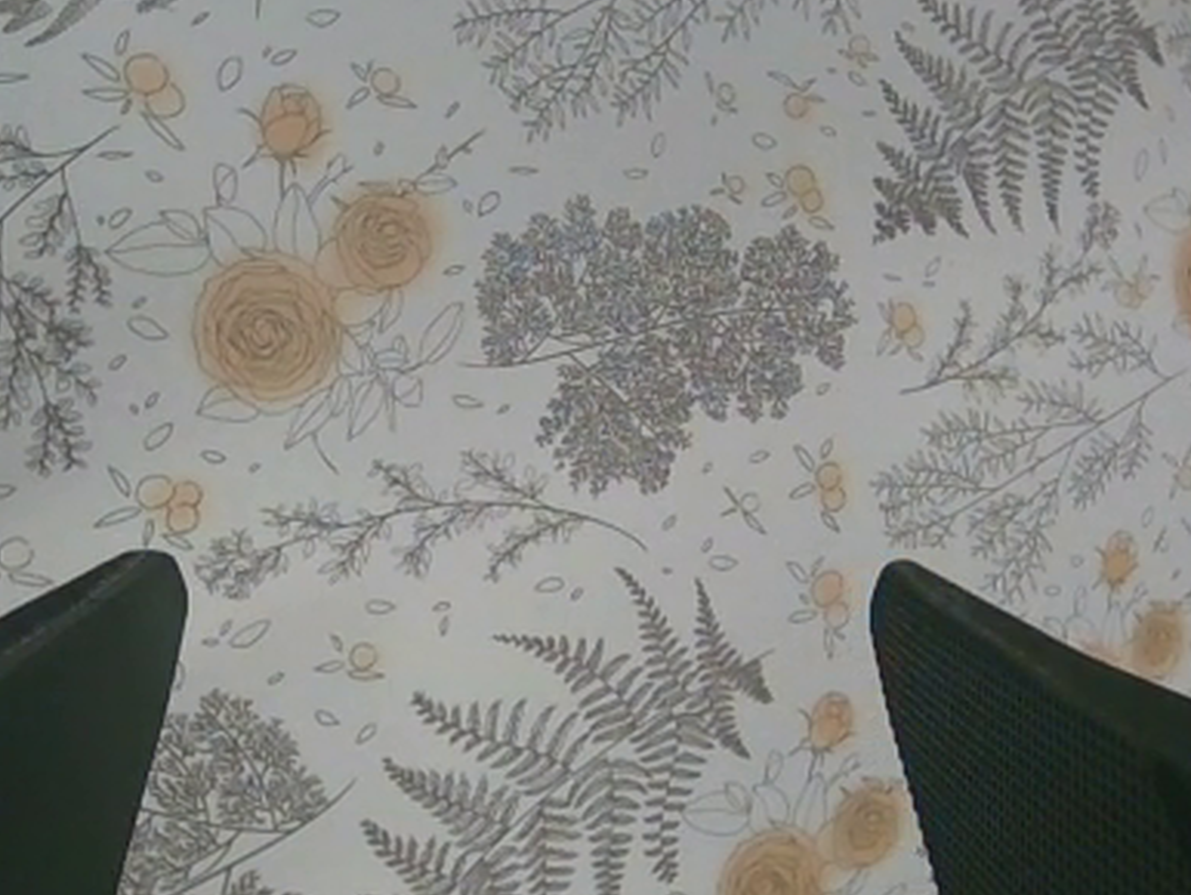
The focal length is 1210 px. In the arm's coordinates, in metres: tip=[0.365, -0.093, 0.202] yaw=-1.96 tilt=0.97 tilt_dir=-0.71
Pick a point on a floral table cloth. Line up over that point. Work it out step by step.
Floral table cloth: at (535, 177)
Where the gripper would land: (230, 520)
Error right in the image ≈ 0.086 m
Error up in the image ≈ 0.099 m
Image right, in the arm's axes = (cos(yaw), sin(yaw)) = (cos(-1.96), sin(-1.96)) = (-0.379, -0.925)
Image up, in the arm's axes = (-sin(yaw), cos(yaw)) = (0.925, -0.379)
Move = error right * image right + error up * image up = 0.086 * (-0.379, -0.925) + 0.099 * (0.925, -0.379) = (0.059, -0.117) m
Goal = tip + move = (0.365, -0.093) + (0.059, -0.117) = (0.424, -0.210) m
Distance to move = sqrt(0.059^2 + (-0.117)^2) = 0.131 m
Lined up to begin with (within 0.02 m)? 0.131 >= 0.02, so no
